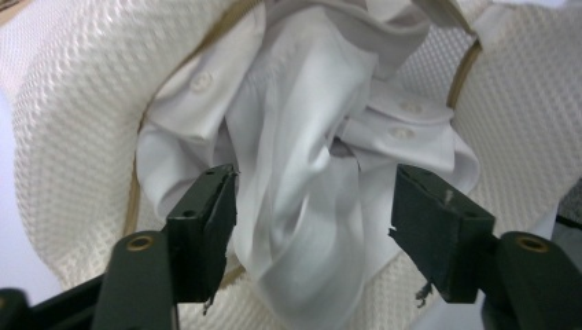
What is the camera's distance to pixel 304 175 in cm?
9.1

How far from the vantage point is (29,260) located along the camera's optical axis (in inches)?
6.91

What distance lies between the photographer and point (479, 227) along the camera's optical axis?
0.067 meters

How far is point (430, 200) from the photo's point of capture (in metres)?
0.077

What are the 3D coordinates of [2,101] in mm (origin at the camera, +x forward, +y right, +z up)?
(252, -246, 55)

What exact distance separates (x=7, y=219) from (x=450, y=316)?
26.7 cm

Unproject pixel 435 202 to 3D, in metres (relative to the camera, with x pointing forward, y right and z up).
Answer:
(0.075, 0.037, -0.009)

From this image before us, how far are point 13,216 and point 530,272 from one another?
0.866 feet

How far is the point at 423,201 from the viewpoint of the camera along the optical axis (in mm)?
79

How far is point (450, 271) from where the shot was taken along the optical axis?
71mm

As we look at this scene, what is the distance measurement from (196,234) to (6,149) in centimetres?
24.9

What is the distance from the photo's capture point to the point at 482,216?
67 mm

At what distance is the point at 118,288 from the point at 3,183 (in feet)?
0.756

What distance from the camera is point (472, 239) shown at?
0.068 metres
